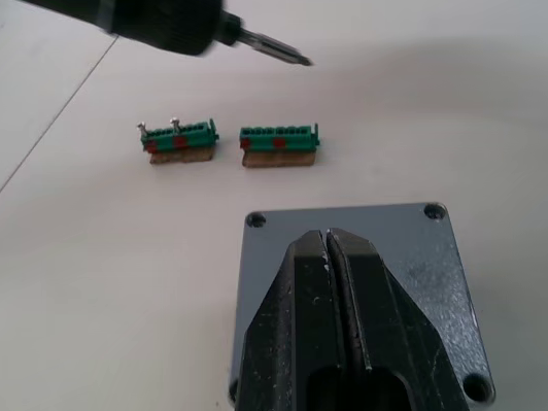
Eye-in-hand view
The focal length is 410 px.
camera to the surface at (258, 137) distance pls
Roughly is fine.
=> In camera coordinates, the surface at (258, 137) has a depth of 23cm.
From this vantage point, how far off is the surface at (429, 263)? Roughly is fine.
=> The surface at (429, 263) sits 13cm from the camera.
Distance from camera to the surface at (115, 26): does it exceed 9.1cm?
=> yes
farther from camera: the surface at (257, 243) or the surface at (253, 143)?
=> Comparing the surface at (253, 143) and the surface at (257, 243), the more distant object is the surface at (253, 143).
How far are the surface at (258, 137) and the surface at (257, 243) from each other? Roughly is fine.
=> A string stretched from the surface at (258, 137) to the surface at (257, 243) would measure 10cm.
Measure the straight-line distance from the surface at (429, 263) to the surface at (253, 143). Roughly is fine.
=> The surface at (429, 263) and the surface at (253, 143) sit about 13cm from each other.
So is the surface at (24, 175) further from the camera than 10cm, would you say?
=> yes
Checking: how far is the surface at (280, 153) from my camera right now? Roughly is fine.
=> The picture puts the surface at (280, 153) at a depth of 23cm.
